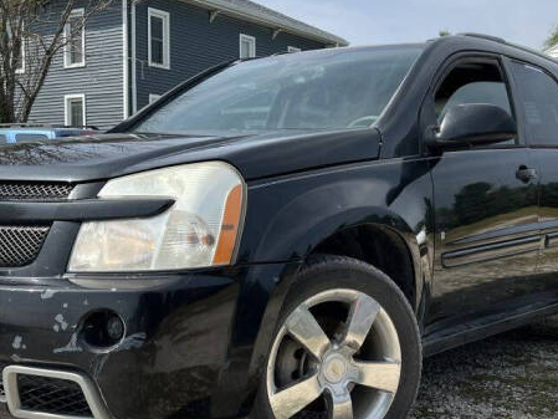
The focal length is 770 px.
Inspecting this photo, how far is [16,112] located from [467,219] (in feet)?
53.7

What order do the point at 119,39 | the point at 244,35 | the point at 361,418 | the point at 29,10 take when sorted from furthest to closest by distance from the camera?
the point at 244,35 > the point at 119,39 > the point at 29,10 > the point at 361,418

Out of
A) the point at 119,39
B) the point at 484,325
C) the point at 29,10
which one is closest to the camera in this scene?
the point at 484,325

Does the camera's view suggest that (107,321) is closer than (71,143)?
Yes

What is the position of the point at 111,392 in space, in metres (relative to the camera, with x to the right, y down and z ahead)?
(-0.48, 0.52, 2.17)

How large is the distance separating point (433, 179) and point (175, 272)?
4.34 feet

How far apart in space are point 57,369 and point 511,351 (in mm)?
3274

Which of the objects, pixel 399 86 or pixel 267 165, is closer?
pixel 267 165

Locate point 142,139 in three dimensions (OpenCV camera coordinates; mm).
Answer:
(-525, -267, 2959)

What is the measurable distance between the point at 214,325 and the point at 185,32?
21.3 metres

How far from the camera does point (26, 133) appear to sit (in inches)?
438

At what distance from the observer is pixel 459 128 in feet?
10.3

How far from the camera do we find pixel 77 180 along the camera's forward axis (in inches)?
92.5

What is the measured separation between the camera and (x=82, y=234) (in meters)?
2.28

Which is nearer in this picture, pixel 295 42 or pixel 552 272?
pixel 552 272

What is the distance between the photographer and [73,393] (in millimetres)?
2240

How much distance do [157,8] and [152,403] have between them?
20649 mm

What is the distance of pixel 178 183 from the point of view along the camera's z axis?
2.36 metres

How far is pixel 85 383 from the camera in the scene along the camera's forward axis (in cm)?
217

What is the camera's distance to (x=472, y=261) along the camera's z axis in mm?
3356

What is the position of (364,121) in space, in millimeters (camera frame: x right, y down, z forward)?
(348, -358, 3135)

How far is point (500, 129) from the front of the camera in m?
3.22

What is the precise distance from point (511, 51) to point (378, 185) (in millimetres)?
1700
